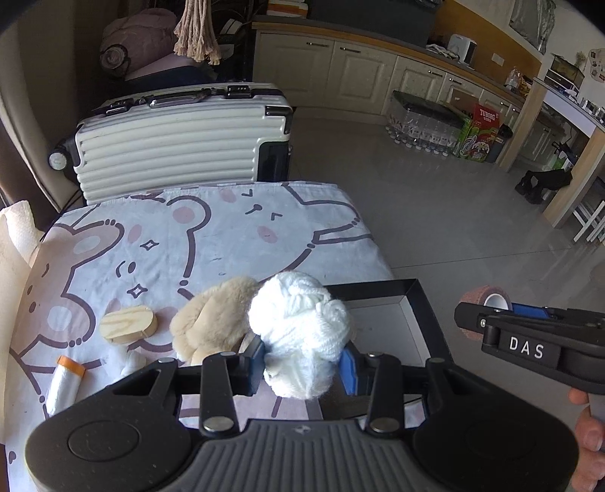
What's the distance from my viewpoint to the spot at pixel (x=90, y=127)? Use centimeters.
39.5 centimeters.
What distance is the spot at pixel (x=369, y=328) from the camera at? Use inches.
16.8 inches.
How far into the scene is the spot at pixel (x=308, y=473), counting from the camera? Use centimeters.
4.6 centimeters.
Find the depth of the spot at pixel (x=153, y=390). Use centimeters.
7.3 centimeters.
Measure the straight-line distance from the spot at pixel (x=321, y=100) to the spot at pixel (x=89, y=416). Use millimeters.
1528 millimeters.
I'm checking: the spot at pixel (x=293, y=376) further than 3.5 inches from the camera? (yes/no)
Yes.
